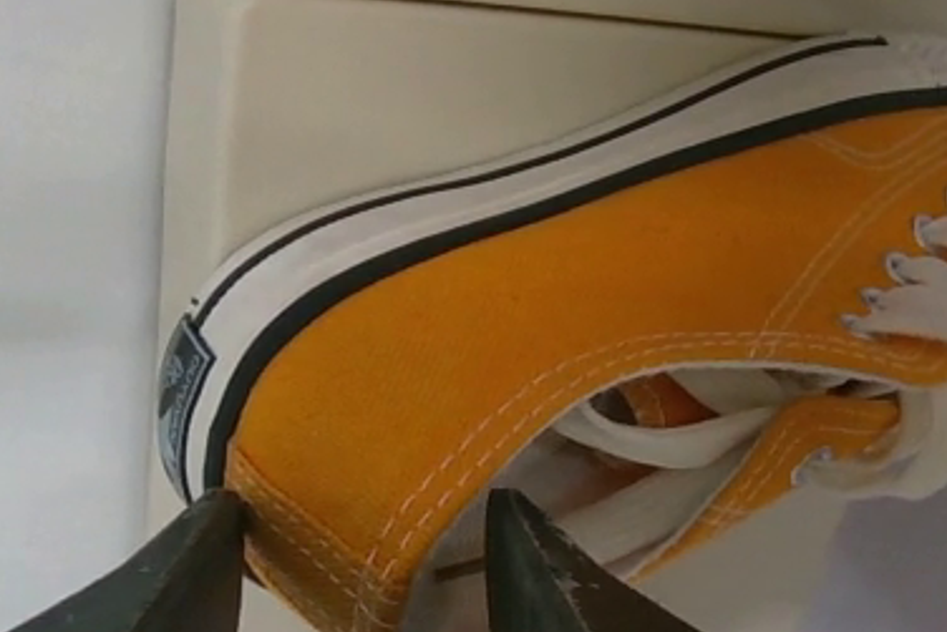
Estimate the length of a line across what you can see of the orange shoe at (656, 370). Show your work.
True span ≈ 7.7 cm
Edges: (557, 143), (725, 526)
Apparent span = √((725 − 557)² + (526 − 143)²) = 418 px
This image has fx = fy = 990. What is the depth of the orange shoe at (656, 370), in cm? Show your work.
Distance from the camera = focal length × true span / apparent span = 990 × 7.7 / 418 = 18.2 cm
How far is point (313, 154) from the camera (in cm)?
17.0
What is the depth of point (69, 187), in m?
0.177
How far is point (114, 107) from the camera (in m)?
0.174
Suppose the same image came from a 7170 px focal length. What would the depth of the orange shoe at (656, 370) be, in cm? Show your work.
Distance from the camera = focal length × true span / apparent span = 7170 × 7.7 / 418 = 132.1 cm
